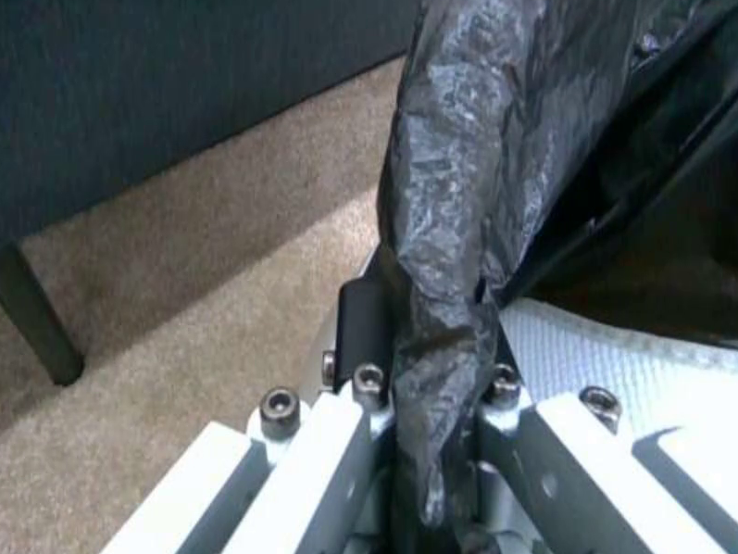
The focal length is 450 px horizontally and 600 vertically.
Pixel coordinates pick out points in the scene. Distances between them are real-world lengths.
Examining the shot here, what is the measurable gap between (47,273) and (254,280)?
0.189 meters

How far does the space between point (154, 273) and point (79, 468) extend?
0.479ft

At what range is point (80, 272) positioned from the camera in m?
0.427

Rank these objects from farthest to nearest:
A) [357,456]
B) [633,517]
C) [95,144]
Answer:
1. [95,144]
2. [357,456]
3. [633,517]

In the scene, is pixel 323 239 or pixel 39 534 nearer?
pixel 39 534

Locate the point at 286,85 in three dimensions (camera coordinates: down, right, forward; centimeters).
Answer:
(-9.6, -5.5, 30.2)

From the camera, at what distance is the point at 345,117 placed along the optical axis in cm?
59.9

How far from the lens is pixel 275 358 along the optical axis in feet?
1.471

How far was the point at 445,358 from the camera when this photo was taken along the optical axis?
0.096m

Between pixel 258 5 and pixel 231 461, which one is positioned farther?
pixel 258 5

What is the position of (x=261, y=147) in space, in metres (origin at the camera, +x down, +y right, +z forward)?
(-0.116, -0.129, 0.541)

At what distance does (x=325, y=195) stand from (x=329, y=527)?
1.568 ft

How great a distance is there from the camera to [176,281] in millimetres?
450

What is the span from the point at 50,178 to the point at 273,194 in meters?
0.303

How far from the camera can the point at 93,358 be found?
402 mm

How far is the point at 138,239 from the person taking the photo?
1.495 feet

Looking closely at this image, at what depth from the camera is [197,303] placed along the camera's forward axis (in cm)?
44.8

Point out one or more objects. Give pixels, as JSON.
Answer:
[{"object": "black bag", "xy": [467, 182]}]
